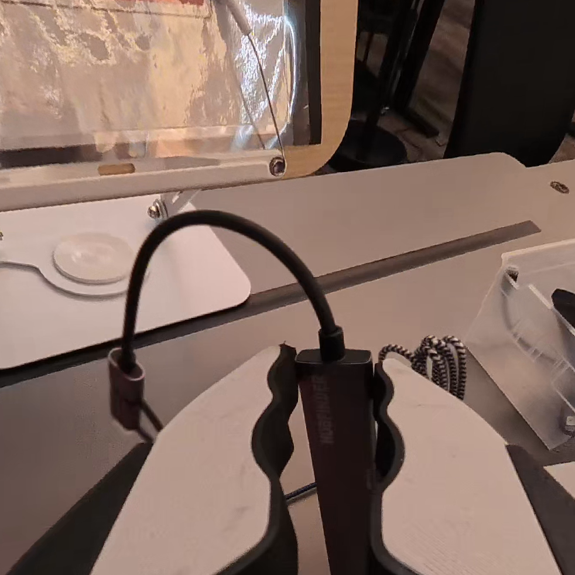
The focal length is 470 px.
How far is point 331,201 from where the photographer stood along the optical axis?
0.587 metres

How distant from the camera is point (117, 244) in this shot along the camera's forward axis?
445mm

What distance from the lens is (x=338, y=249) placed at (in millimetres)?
521

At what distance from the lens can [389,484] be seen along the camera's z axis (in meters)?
0.076

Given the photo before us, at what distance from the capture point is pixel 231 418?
0.098 m

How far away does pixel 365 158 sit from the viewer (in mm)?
2106
